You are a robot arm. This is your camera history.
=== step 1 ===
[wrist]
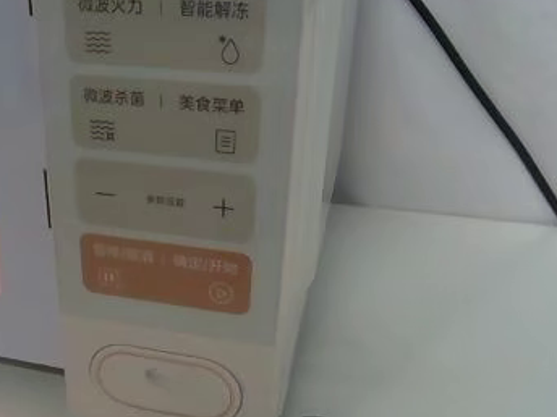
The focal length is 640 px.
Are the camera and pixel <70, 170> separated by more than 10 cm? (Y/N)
Y
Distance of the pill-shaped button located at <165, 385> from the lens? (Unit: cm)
approx. 23 cm
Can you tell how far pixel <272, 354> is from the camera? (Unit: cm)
approx. 22 cm
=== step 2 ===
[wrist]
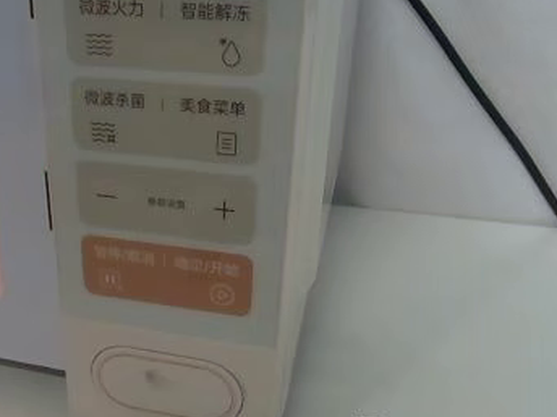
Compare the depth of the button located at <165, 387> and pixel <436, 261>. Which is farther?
pixel <436, 261>
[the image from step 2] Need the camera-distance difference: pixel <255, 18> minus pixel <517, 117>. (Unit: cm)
approx. -29 cm
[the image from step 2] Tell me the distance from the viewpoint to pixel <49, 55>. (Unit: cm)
approx. 19 cm
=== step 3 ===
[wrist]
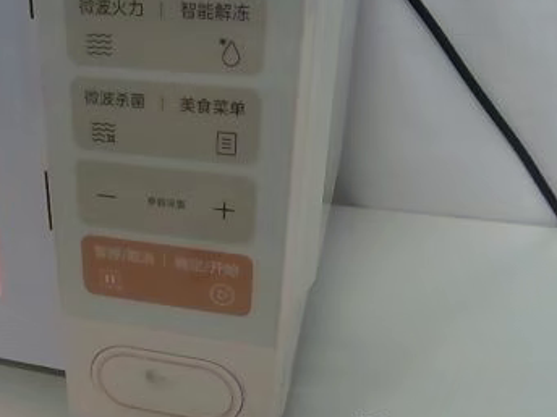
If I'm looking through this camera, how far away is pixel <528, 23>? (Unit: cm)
approx. 44 cm
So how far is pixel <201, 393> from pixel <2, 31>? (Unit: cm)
approx. 14 cm
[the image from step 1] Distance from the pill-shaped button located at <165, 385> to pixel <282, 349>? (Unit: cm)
approx. 4 cm
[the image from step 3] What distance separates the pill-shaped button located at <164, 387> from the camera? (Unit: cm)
approx. 23 cm
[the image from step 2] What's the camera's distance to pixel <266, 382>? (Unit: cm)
approx. 22 cm
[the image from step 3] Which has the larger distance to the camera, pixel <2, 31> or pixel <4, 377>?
pixel <4, 377>
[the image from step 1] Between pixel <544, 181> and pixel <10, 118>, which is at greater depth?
pixel <544, 181>
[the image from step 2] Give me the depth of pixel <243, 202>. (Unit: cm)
approx. 19 cm
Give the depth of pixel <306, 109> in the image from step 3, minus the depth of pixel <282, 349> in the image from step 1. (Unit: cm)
-4 cm
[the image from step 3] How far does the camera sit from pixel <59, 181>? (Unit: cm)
approx. 20 cm
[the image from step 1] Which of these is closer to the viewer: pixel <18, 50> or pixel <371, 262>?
pixel <18, 50>
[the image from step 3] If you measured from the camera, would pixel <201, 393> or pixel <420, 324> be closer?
pixel <201, 393>
